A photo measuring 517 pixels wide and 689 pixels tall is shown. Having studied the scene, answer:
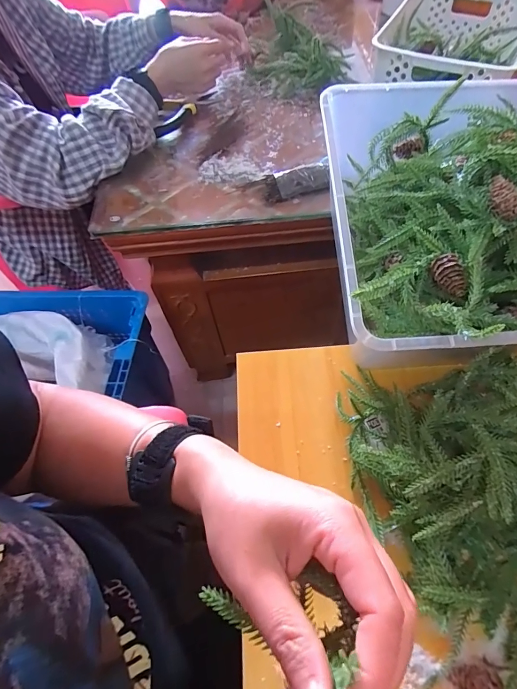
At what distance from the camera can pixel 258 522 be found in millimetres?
172

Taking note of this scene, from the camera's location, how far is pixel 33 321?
0.739 m

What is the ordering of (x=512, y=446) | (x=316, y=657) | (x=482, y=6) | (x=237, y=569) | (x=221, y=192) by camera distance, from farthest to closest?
(x=482, y=6) → (x=221, y=192) → (x=512, y=446) → (x=237, y=569) → (x=316, y=657)

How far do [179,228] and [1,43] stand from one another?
1.792 ft

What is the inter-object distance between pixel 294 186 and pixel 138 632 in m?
0.507

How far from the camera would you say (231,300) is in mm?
682

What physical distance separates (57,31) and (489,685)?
1.102 meters

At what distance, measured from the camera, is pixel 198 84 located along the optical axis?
59.7 centimetres

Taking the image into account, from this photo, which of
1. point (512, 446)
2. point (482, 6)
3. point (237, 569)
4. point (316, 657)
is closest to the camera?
point (316, 657)

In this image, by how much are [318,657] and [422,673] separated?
212 mm

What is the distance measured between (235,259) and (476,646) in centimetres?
56.7

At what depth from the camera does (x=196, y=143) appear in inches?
23.27

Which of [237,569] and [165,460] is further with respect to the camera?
[165,460]

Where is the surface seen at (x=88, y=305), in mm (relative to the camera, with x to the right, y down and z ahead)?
(-347, -82, 780)

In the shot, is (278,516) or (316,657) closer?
(316,657)

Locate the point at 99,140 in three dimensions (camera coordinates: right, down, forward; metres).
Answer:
(-0.232, -0.302, 0.546)

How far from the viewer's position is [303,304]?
69.1cm

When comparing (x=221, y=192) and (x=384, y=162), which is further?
(x=221, y=192)

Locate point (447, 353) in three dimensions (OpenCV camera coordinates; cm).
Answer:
(21.0, 0.9, 39.3)

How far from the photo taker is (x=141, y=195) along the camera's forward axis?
1.763 feet

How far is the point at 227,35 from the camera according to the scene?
0.686 m

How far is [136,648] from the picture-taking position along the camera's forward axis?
27.0 centimetres

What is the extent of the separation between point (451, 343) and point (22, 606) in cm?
28.8
